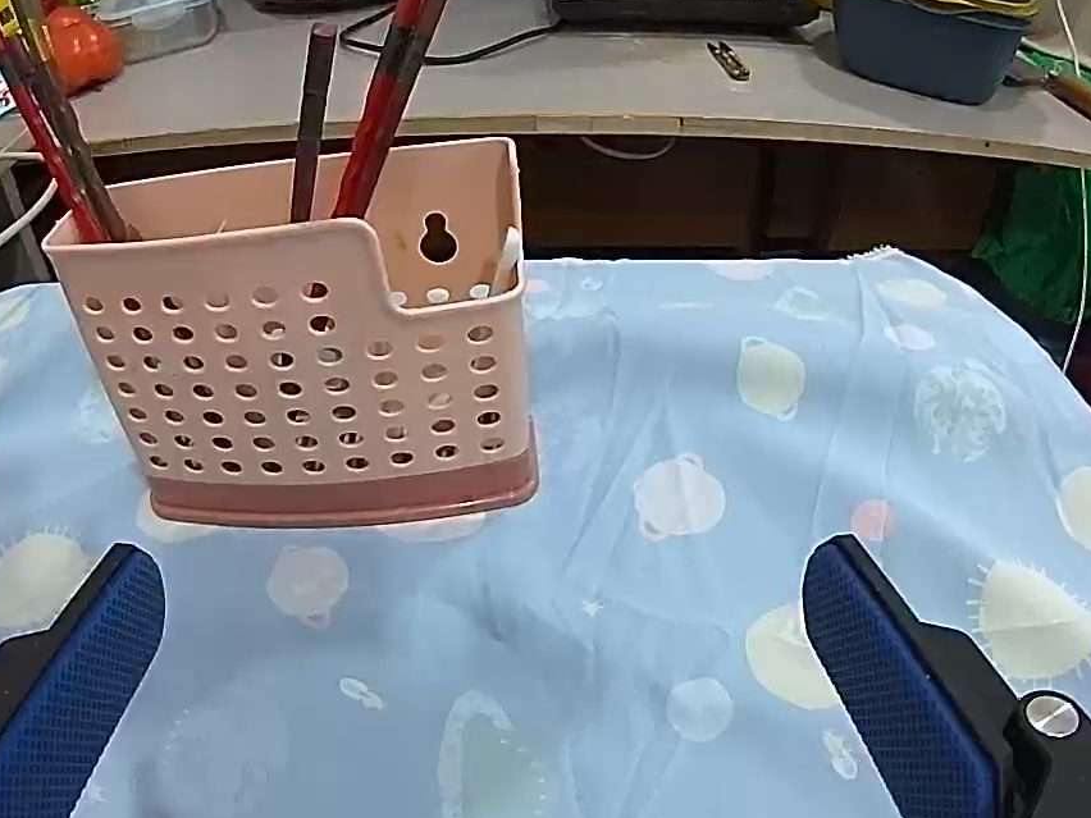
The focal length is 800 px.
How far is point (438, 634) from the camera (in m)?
0.296
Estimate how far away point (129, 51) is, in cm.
78.2
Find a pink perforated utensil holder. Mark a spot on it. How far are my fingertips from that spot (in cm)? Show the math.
Where the fingertips would meet: pixel (492, 551), depth ≈ 12.9 cm
Pink perforated utensil holder: pixel (309, 353), depth ≈ 29.5 cm
Ahead = object depth − fingertip depth = 29.5 − 12.9 = 16.6 cm
Right of the fingertips ≈ -6.8 cm
Down from the fingertips ≈ -2.8 cm
Total distance = √(ahead² + right² + down²) = √(16.6² + (-6.8)² + (-2.8)²) = 18.2 cm
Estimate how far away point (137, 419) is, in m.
0.324
